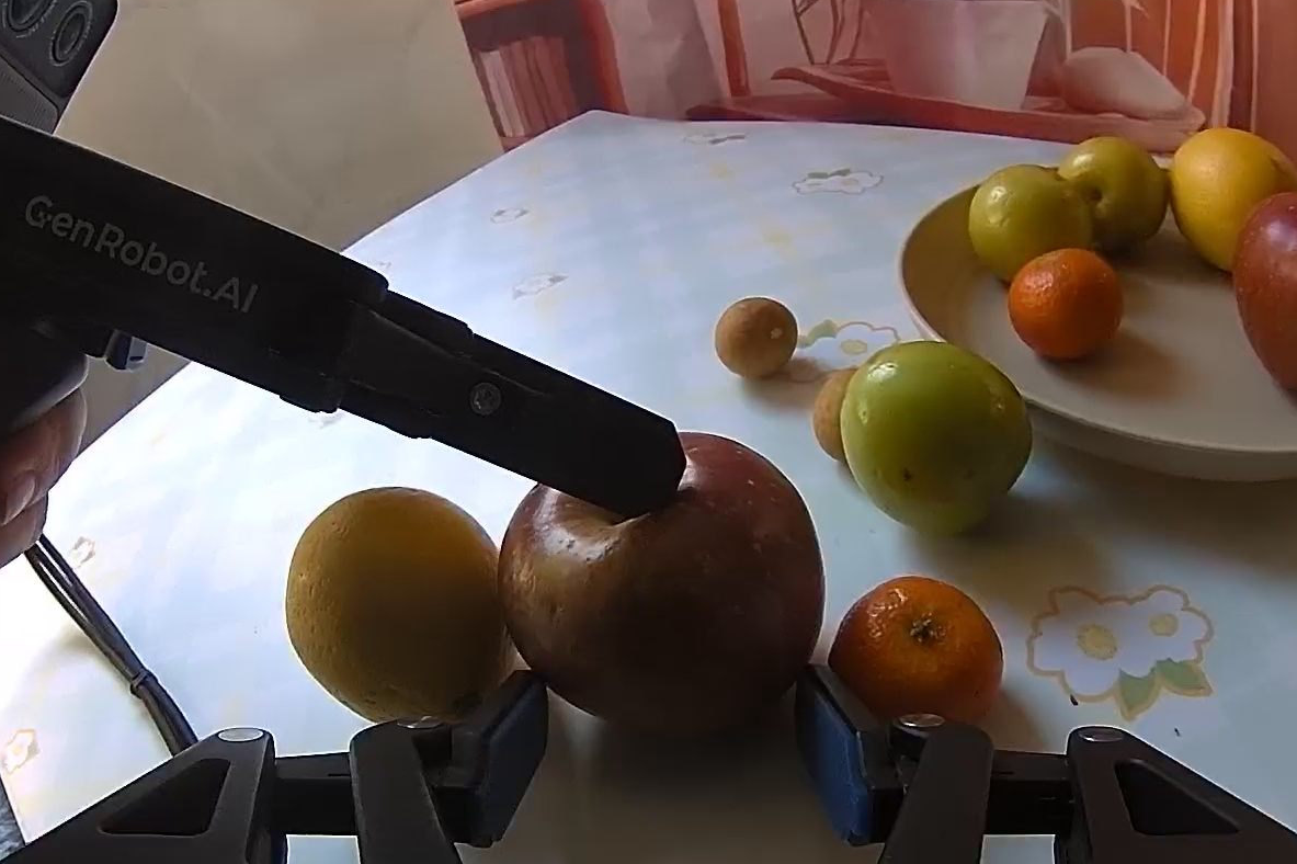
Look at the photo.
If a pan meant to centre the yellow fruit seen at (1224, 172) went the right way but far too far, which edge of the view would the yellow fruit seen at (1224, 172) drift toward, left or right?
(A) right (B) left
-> (B)
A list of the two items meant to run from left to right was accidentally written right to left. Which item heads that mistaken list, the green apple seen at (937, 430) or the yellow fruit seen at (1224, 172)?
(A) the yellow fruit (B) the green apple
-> (A)
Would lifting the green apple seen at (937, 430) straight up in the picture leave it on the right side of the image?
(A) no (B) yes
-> (B)
